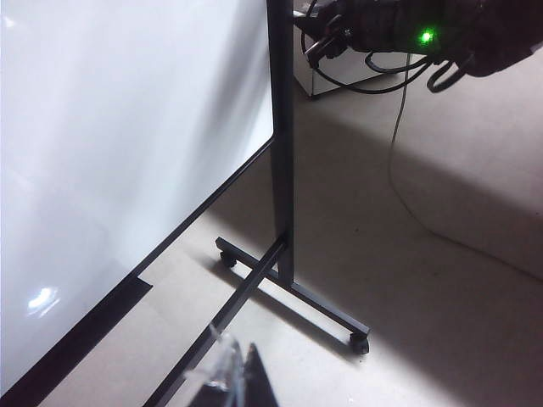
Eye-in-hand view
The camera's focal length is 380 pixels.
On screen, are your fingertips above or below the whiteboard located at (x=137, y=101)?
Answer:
below
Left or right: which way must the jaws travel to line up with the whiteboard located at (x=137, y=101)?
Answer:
left
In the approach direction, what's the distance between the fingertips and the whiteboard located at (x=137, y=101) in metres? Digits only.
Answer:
0.314
